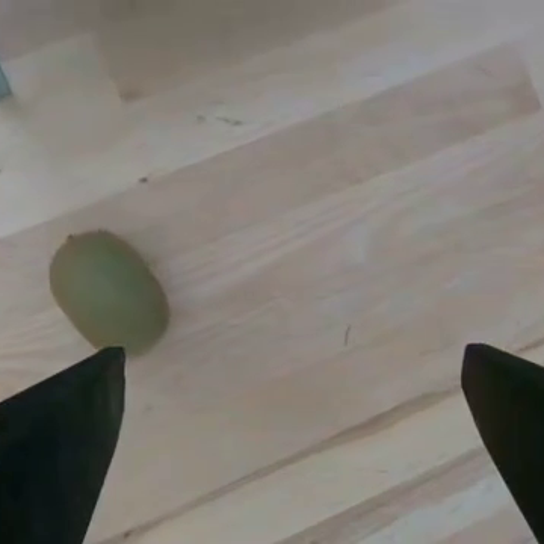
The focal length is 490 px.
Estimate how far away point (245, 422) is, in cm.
30.2
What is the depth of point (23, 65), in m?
0.281
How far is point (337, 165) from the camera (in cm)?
30.6
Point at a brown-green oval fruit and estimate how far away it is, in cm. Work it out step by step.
Pixel: (108, 289)
Edge pixels: (65, 242), (153, 344)
Apparent size = √((153 − 65)² + (344 − 242)²) = 135 px
Physical size ≈ 6.9 cm
Depth = focal length × physical size ÷ apparent size = 490 × 6.9 ÷ 135 = 25.0 cm
